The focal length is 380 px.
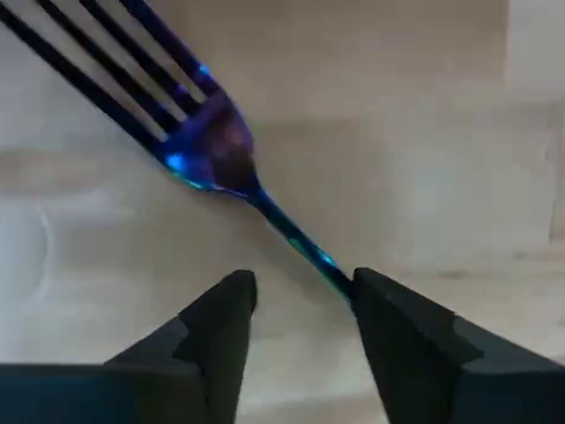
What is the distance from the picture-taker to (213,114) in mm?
95

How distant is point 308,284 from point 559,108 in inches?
3.36

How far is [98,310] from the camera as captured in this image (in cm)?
10.6

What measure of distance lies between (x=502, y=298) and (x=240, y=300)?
3.46 inches

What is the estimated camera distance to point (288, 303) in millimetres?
113

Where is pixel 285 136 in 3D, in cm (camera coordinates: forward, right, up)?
(10.1, 0.1, 2.0)

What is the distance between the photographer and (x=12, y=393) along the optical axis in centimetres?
3.3

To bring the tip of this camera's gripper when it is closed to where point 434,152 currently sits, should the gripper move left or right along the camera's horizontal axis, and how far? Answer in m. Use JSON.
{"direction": "right", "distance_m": 0.036}

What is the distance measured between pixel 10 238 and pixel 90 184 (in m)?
0.027

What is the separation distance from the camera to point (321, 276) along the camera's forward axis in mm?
112

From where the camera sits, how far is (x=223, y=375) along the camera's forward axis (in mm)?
66

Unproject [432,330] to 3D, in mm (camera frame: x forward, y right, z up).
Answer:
(68, 27, -21)

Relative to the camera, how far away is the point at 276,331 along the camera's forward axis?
0.376 feet

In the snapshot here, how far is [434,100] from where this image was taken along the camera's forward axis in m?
0.103

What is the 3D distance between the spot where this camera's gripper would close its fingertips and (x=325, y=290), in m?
0.008

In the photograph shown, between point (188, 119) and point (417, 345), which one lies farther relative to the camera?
point (188, 119)

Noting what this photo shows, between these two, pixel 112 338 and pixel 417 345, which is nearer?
pixel 417 345

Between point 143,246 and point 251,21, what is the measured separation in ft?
0.213

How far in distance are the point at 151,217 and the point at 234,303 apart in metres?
0.039

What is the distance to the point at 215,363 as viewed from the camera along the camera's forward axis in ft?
0.198

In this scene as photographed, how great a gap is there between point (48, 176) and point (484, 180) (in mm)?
119

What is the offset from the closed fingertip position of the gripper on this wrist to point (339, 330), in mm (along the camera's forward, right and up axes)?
(8, 11, -16)

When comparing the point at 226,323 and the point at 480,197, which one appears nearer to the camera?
the point at 226,323

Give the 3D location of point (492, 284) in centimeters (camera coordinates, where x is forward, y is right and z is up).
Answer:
(11.9, 6.5, -2.2)

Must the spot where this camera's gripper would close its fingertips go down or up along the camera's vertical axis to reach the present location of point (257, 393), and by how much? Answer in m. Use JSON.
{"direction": "down", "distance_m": 0.038}
